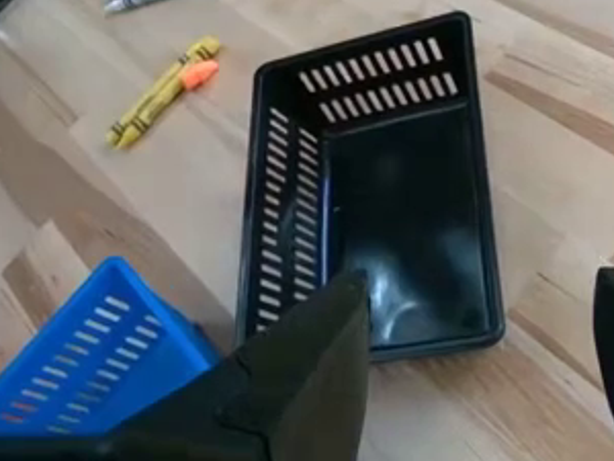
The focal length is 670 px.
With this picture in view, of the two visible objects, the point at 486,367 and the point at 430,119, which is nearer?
the point at 486,367

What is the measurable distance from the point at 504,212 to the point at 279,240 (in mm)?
107

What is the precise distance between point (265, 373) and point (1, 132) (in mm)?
497

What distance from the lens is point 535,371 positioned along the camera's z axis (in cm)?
27.4

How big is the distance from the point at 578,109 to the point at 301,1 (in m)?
0.200

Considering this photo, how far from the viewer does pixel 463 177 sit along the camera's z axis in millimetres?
321

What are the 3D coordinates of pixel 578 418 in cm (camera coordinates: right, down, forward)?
(11.0, 7.7, 25.9)

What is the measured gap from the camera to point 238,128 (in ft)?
1.335

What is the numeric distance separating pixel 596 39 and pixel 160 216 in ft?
0.868

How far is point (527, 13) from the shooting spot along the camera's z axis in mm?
340

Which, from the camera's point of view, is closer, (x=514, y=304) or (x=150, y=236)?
(x=514, y=304)

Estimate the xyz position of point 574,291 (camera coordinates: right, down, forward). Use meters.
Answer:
(0.117, 0.027, 0.277)

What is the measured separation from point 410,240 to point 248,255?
7.9 cm

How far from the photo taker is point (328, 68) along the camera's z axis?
1.089 ft

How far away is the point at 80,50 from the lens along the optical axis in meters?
0.508

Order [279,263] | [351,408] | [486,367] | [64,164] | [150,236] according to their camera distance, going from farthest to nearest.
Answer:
[64,164] > [150,236] > [279,263] > [486,367] > [351,408]

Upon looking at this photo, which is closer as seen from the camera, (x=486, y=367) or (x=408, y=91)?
(x=486, y=367)

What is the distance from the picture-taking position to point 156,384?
0.363 metres

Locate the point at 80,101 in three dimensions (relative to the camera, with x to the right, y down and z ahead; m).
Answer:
(-0.153, -0.090, 0.486)

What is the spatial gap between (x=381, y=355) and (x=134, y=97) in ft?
0.921

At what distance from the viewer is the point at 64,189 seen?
1.500 feet

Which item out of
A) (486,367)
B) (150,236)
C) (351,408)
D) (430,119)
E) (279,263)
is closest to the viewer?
(351,408)

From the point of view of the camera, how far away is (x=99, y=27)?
1.670ft
